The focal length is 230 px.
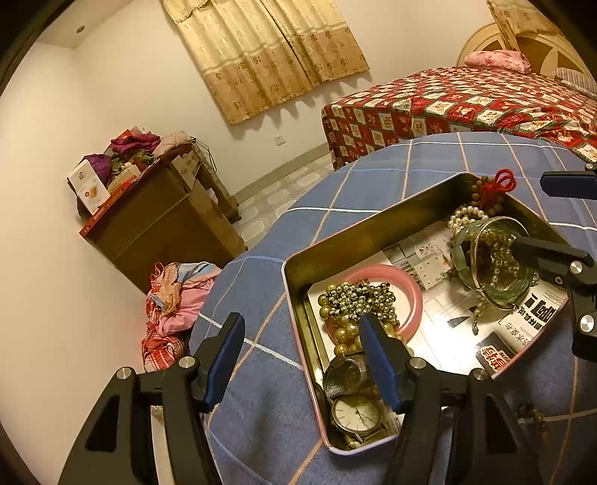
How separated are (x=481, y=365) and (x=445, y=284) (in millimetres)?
75

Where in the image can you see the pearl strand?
[344, 331]

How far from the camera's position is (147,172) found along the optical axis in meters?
0.77

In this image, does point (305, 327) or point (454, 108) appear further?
point (454, 108)

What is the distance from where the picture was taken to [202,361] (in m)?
0.08

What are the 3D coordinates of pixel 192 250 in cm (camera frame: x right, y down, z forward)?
(-54.5, -3.3, 106.4)

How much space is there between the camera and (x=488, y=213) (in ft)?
0.46

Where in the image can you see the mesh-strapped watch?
[344, 375]

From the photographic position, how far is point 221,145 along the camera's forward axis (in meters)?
1.85

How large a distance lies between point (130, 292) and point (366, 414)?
4.243 feet

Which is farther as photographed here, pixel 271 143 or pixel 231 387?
pixel 271 143

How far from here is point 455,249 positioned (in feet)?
0.44

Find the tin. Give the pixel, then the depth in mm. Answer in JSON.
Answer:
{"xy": [335, 238], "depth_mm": 189}

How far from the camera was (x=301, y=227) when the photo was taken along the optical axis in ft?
0.94

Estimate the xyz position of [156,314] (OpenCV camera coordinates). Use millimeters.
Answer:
(-672, 266, 893)

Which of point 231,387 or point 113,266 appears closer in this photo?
point 231,387

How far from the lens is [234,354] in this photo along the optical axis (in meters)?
0.10

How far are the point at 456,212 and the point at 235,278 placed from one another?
0.26 meters

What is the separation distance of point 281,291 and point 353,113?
3.374 feet

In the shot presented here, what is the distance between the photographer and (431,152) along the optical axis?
29.0 centimetres
